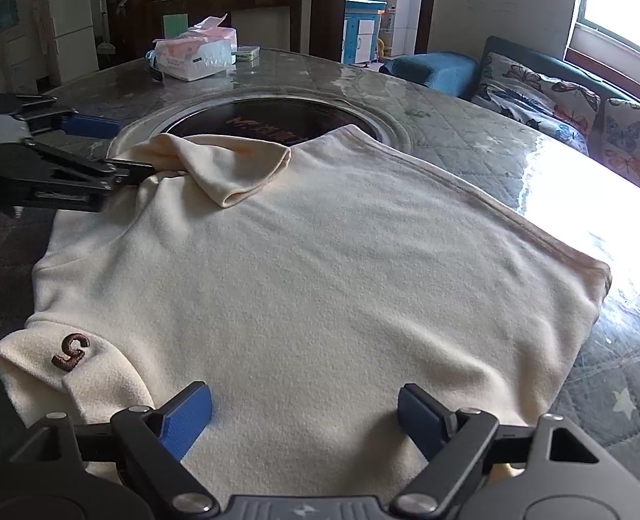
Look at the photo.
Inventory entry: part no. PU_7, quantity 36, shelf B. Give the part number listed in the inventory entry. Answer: PU_7
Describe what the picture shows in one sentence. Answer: A cream garment with a high collar lies on a table covered with a shiny clear sheet, with black and blue gripper jaws around it and a sofa with patterned cushions in the background.
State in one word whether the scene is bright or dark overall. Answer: Bright
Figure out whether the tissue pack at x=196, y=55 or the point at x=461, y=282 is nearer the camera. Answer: the point at x=461, y=282
